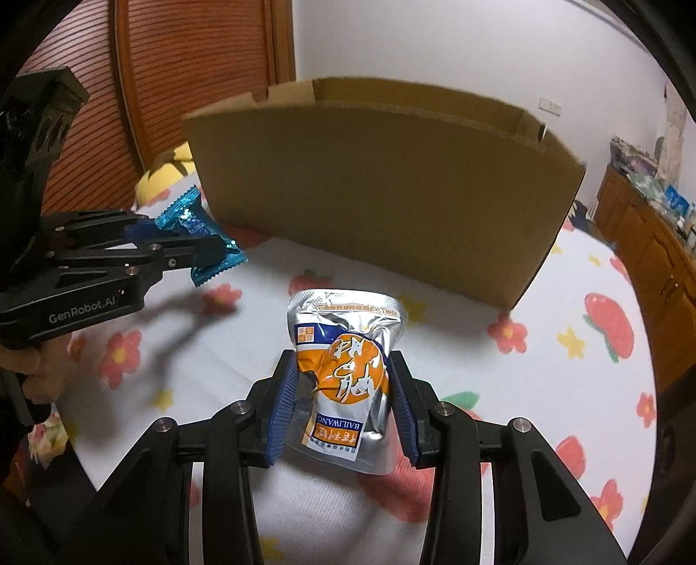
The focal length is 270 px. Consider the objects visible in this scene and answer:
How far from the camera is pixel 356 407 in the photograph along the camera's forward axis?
0.098 meters

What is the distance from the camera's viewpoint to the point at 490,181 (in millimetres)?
116

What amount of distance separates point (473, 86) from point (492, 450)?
80.31 inches

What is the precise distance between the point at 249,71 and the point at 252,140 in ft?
3.508

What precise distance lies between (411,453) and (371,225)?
0.145m

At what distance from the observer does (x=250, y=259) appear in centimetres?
22.3

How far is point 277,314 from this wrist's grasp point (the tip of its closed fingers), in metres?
0.072

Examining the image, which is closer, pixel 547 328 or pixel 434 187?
pixel 434 187

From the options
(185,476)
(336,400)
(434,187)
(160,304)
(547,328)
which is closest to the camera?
(185,476)

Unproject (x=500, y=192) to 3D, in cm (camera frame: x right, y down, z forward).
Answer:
(8.5, -5.1, 11.7)

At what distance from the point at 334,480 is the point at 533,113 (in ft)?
6.963

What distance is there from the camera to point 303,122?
139 mm

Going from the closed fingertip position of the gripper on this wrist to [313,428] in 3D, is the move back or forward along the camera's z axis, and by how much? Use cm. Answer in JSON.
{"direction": "back", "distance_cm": 3.1}

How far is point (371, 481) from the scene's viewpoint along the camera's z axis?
110mm

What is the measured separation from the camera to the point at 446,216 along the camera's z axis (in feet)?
0.480

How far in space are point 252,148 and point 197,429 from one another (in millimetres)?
181

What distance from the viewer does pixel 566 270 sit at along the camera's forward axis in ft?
0.662

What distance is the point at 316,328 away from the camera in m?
0.120

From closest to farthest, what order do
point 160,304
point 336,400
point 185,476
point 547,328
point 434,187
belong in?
point 185,476 < point 336,400 < point 434,187 < point 547,328 < point 160,304

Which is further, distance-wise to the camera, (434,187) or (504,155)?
(434,187)

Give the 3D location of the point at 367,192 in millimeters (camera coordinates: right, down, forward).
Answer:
(17, -60, 160)

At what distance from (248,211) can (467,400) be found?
231 millimetres

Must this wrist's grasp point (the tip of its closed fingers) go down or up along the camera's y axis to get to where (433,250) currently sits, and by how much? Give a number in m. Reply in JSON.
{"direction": "up", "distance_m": 0.061}

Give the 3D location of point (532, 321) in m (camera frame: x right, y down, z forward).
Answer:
(0.148, 0.026, 0.167)

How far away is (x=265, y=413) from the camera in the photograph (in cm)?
7.6

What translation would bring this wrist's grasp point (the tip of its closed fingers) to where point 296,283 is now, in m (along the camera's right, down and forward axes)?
(-0.034, -0.040, 0.073)
